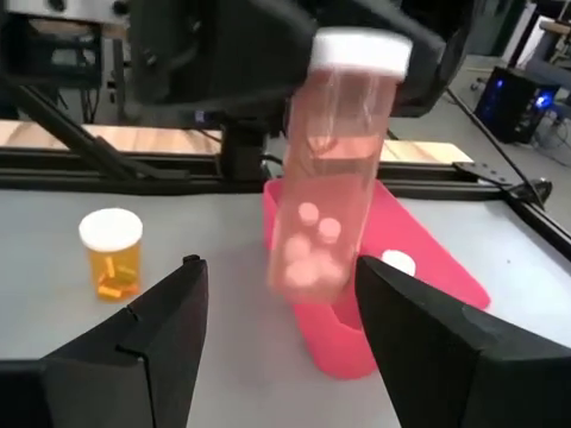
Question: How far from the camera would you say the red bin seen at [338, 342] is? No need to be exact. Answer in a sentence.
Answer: The z-distance from the camera to the red bin seen at [338, 342] is 0.26 m.

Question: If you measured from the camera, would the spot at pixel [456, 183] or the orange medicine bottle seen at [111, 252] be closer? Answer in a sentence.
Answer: Of the two, the spot at pixel [456, 183] and the orange medicine bottle seen at [111, 252], the one nearest the camera is the orange medicine bottle seen at [111, 252].

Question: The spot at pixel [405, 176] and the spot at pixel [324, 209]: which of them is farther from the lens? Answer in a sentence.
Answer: Of the spot at pixel [405, 176] and the spot at pixel [324, 209], the more remote from the camera is the spot at pixel [405, 176].

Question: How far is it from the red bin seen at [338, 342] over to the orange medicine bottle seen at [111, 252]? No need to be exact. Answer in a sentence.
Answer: The vector from the red bin seen at [338, 342] to the orange medicine bottle seen at [111, 252] has a length of 0.17 m.

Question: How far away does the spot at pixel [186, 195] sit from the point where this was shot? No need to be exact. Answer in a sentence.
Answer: Along the camera's viewing axis, the spot at pixel [186, 195] is 0.45 m out.

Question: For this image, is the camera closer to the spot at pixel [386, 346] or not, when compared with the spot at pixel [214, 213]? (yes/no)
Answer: yes

